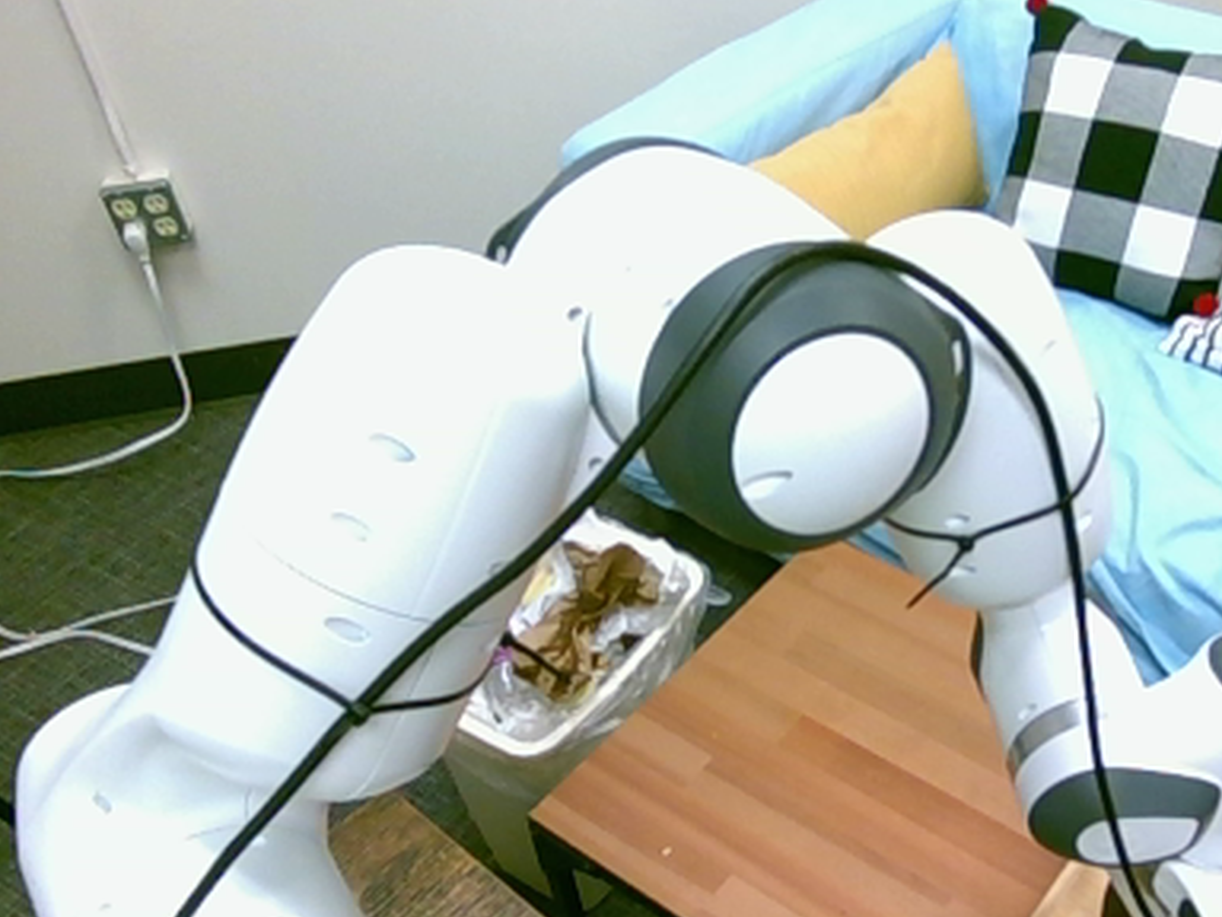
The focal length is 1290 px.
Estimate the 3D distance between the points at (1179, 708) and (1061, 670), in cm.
7.5
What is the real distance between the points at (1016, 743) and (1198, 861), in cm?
14.4
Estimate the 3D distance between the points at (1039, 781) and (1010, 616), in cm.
20.7
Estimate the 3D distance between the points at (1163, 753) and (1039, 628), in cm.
18.6
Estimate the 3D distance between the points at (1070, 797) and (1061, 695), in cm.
6.6
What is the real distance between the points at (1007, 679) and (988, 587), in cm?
24.0
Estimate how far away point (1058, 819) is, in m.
0.740
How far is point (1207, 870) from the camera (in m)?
0.810
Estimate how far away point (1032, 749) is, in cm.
76.5
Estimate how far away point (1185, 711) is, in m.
0.733
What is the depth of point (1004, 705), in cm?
79.5
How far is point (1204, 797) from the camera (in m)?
0.732
